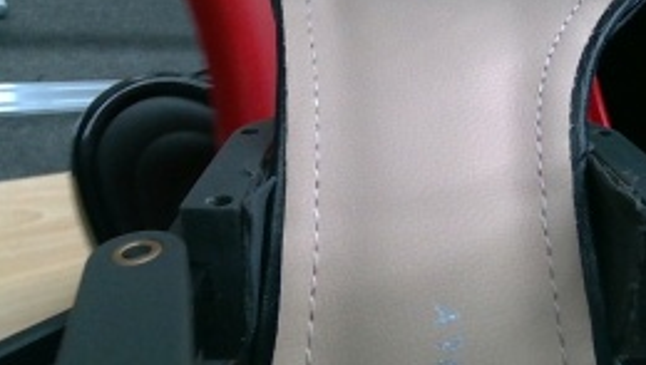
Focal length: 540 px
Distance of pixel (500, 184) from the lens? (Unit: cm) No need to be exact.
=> 9 cm
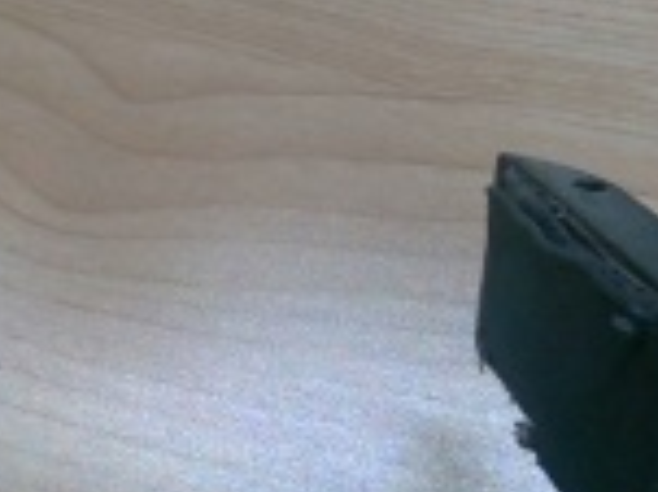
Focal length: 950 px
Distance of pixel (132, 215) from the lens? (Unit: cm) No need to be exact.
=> 16 cm
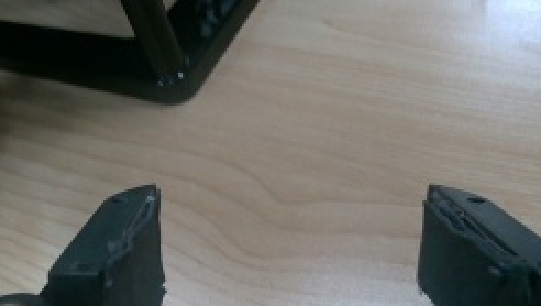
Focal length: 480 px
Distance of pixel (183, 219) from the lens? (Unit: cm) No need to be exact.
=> 19 cm
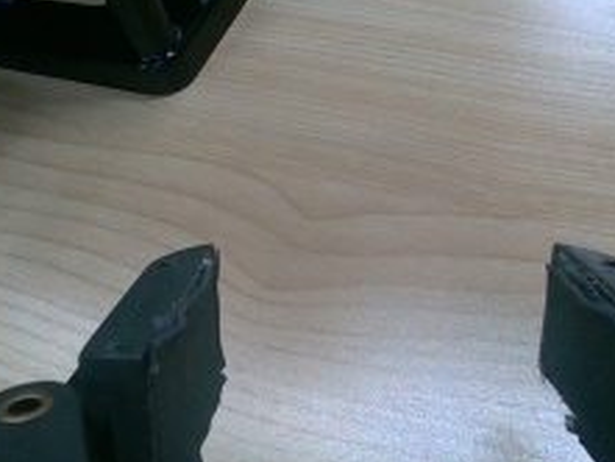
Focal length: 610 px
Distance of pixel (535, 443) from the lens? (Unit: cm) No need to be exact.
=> 14 cm
